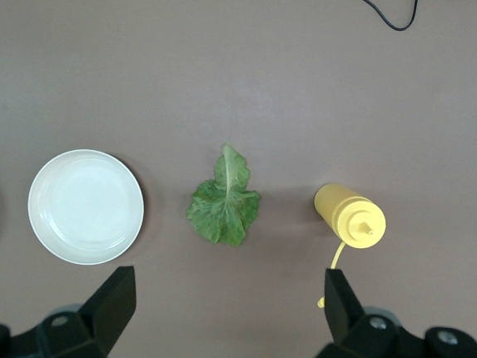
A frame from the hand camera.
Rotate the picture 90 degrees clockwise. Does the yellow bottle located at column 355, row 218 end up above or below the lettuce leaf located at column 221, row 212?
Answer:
below
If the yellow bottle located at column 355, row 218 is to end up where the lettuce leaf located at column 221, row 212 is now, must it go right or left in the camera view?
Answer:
left
